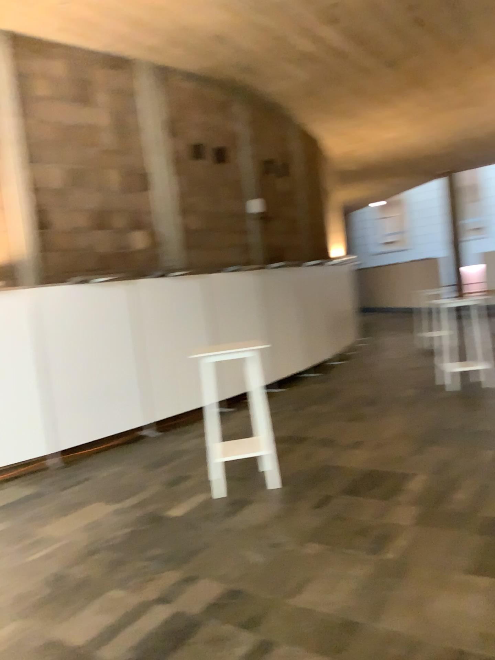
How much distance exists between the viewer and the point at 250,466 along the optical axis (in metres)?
4.91

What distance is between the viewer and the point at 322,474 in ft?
14.7

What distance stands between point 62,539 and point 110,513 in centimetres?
44

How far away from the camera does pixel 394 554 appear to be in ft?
10.3

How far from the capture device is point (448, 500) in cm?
376

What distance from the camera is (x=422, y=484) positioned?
4.05 meters

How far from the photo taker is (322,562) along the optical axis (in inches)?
123

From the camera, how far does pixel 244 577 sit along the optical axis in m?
3.06

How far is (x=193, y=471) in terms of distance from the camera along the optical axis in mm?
4980

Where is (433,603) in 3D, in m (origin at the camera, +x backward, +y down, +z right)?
(-2.63, 1.36, 0.90)

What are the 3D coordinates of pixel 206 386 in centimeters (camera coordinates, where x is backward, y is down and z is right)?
(-423, 50, -31)

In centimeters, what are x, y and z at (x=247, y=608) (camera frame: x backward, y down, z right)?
(-277, 145, 1)

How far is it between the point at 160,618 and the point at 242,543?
806mm

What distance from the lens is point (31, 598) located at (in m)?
3.13
